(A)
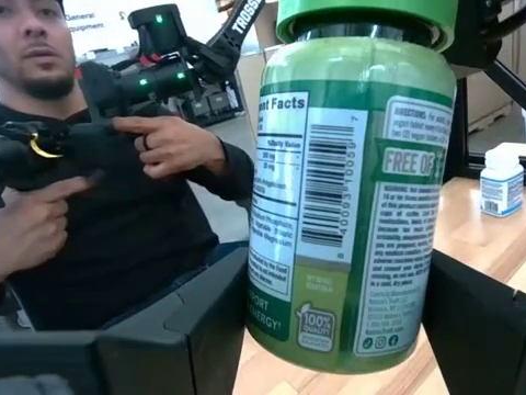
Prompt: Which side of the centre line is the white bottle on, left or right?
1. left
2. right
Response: 2

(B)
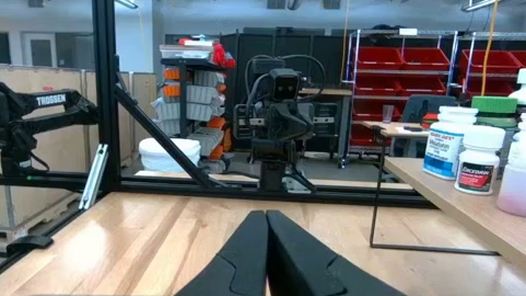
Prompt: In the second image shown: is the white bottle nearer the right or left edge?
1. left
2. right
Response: 2

